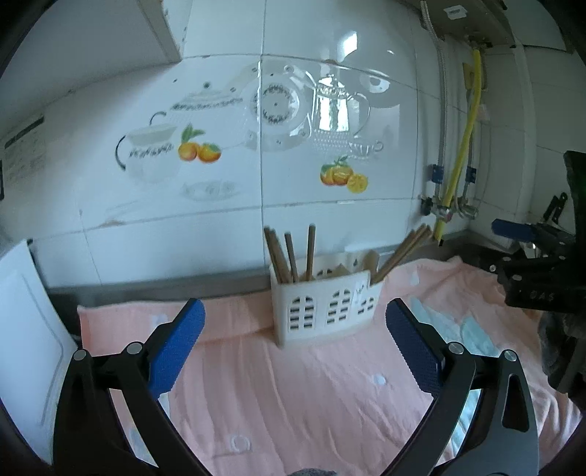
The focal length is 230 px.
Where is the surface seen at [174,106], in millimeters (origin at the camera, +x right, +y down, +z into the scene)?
(-176, -191, 254)

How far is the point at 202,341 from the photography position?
350 millimetres

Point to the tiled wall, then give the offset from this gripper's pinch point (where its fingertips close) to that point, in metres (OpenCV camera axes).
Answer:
[219, 205], offset (-0.116, -0.085, 0.206)

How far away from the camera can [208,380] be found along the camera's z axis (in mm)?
283

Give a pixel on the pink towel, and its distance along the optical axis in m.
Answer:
(293,395), 0.271 m

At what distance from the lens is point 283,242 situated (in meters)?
0.39

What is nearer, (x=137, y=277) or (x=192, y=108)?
(x=192, y=108)

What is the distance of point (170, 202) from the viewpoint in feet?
1.01

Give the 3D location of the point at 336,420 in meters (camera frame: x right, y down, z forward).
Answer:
(0.057, 0.250, 0.229)

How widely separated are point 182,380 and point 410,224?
560mm

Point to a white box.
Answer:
[26, 329]

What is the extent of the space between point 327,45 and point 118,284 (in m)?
0.56

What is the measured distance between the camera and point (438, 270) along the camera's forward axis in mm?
502

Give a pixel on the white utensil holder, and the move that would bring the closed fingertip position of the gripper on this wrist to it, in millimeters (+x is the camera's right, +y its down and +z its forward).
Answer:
[324,307], offset (46, 74, 207)

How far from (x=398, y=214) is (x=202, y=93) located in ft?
1.45

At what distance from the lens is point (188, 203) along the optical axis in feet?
1.04

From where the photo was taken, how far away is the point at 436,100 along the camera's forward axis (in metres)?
0.38

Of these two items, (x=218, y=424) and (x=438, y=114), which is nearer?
(x=218, y=424)

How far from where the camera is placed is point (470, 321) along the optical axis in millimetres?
372

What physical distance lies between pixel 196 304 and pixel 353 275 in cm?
26.6

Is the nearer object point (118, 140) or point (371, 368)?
point (118, 140)
